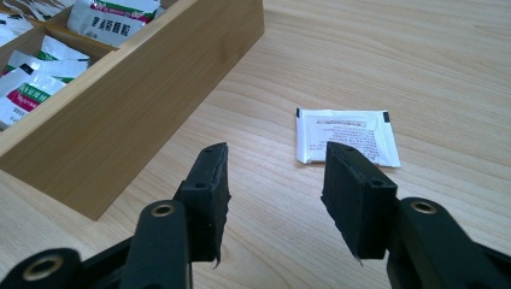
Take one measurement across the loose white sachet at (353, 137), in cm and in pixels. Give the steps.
Actual span ~ 6.8 cm
Endpoints: (296, 135), (394, 139)
Apparent span = sqrt((394 - 296)**2 + (139 - 135)**2) = 98 px
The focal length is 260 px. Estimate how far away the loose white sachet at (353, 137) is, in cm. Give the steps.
Distance = focal length * actual span / apparent span = 260 * 6.8 / 98 = 18.0 cm
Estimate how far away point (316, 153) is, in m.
0.179
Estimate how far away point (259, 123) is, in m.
0.205
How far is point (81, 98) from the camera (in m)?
0.130
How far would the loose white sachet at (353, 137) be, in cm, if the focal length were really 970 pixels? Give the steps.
Distance = focal length * actual span / apparent span = 970 * 6.8 / 98 = 67.3 cm
